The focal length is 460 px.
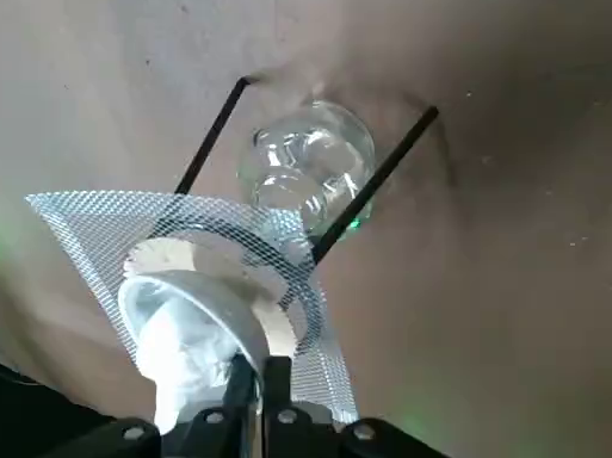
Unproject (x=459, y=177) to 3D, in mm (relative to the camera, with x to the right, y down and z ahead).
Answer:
(85, -29, 258)

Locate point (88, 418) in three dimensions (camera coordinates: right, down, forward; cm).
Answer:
(-40.4, 35.2, 85.0)

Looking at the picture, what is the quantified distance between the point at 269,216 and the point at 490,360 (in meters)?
0.258

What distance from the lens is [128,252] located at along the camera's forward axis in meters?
0.198

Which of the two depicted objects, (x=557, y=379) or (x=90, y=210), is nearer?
(x=90, y=210)

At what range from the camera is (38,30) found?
0.305m

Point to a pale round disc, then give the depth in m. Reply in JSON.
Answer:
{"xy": [265, 296], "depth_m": 0.185}

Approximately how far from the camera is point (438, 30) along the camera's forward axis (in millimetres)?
212

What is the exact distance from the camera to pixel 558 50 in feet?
0.657

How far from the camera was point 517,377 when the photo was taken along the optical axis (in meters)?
0.350

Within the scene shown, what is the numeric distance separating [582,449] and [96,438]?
0.403 m

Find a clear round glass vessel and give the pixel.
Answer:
[311,160]

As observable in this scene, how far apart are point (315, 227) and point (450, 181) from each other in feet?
0.273

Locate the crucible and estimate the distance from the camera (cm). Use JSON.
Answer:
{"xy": [192, 327], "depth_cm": 17.2}

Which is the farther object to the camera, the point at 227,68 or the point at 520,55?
the point at 227,68

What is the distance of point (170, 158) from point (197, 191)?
3.2 cm

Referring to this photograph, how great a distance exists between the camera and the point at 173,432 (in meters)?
0.111

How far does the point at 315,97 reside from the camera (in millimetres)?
259

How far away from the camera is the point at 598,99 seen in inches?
8.16

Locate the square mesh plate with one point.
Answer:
[104,239]

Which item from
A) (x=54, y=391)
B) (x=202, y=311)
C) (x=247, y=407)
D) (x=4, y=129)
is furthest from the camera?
(x=54, y=391)
